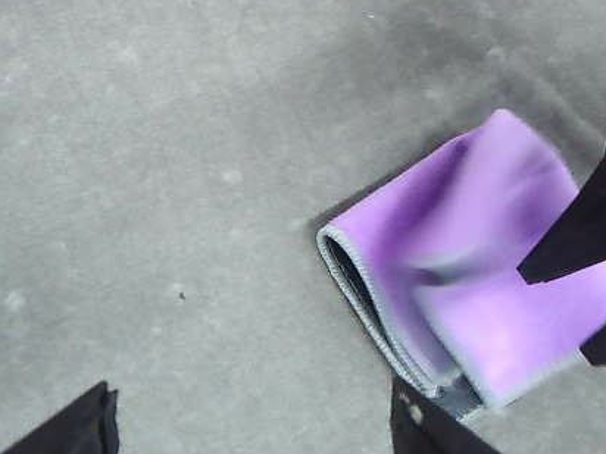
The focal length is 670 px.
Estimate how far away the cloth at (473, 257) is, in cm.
34.9
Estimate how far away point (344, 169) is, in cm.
37.1
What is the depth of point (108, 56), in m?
0.37
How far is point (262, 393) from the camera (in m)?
0.34
